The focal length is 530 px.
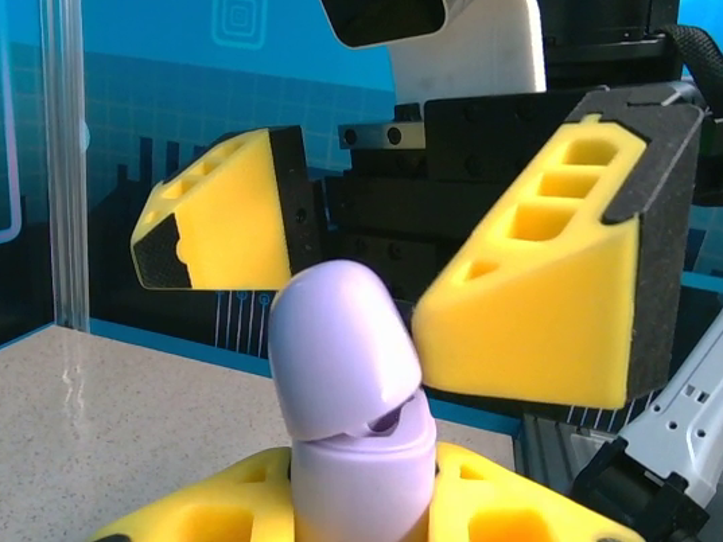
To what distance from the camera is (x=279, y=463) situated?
79 mm

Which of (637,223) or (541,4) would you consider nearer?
(637,223)

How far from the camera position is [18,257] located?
29.43 inches

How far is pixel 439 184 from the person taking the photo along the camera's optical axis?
6.55 inches

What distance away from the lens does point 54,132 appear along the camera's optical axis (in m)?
0.758

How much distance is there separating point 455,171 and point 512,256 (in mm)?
79

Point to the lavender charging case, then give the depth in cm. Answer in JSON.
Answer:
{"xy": [352, 425], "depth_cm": 6.3}

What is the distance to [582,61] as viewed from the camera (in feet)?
0.657

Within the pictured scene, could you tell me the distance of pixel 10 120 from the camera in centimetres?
69.7

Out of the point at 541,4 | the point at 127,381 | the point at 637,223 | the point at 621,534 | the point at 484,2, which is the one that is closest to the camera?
the point at 621,534

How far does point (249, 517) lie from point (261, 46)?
0.719 meters

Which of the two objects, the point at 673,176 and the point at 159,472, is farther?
the point at 159,472

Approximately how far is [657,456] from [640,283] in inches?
14.40

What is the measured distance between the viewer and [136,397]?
2.128ft

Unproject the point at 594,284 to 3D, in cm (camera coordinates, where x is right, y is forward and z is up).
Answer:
(3.7, 8.3, -0.2)

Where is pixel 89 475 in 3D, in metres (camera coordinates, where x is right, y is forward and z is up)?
(-0.271, 0.507, -0.204)

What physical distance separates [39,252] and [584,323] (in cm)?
87.8

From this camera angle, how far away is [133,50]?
733 millimetres
